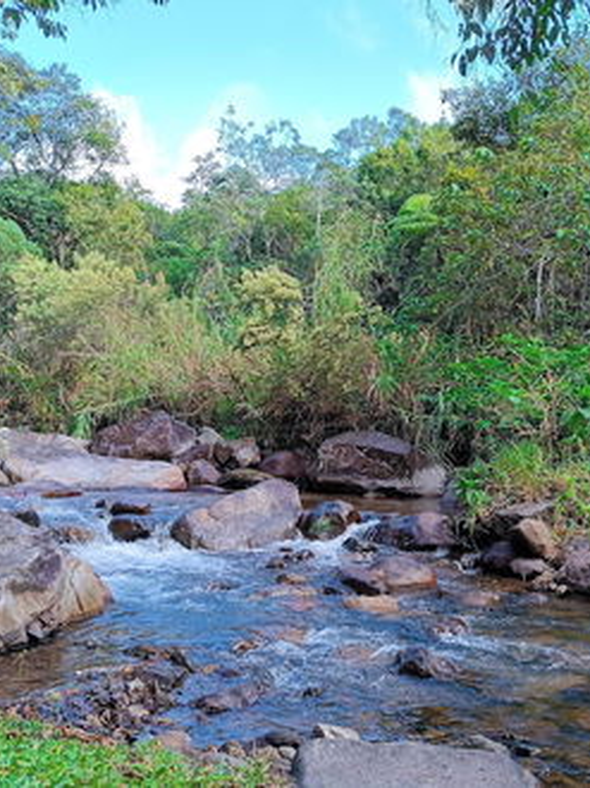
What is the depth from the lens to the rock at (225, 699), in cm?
454.7
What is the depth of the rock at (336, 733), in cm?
410.5
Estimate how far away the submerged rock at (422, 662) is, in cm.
516.8
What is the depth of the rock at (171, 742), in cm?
391.5
